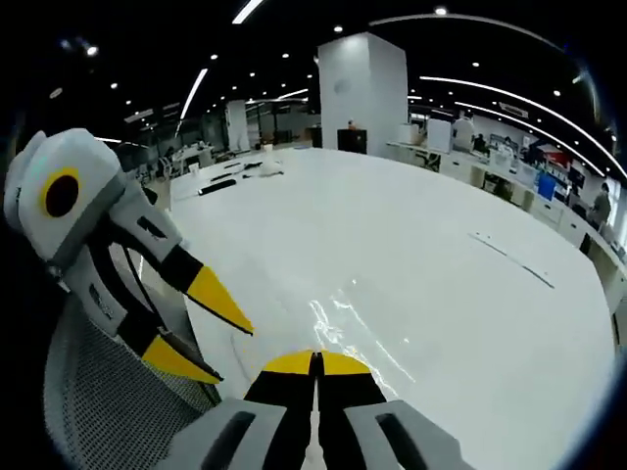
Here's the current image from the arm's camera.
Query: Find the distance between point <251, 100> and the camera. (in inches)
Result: Point <251, 100> sits 176.6 inches from the camera.
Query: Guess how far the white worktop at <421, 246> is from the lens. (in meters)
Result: The distance between the lens and the white worktop at <421, 246> is 0.375 meters.
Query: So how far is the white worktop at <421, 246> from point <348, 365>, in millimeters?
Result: Straight-line distance, the white worktop at <421, 246> to point <348, 365>: 357 millimeters.
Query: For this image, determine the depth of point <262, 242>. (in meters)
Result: Point <262, 242> is at a depth of 0.406 meters.
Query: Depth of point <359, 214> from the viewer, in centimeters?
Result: Point <359, 214> sits 49.4 centimeters from the camera.
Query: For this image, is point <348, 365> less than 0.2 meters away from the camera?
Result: Yes.
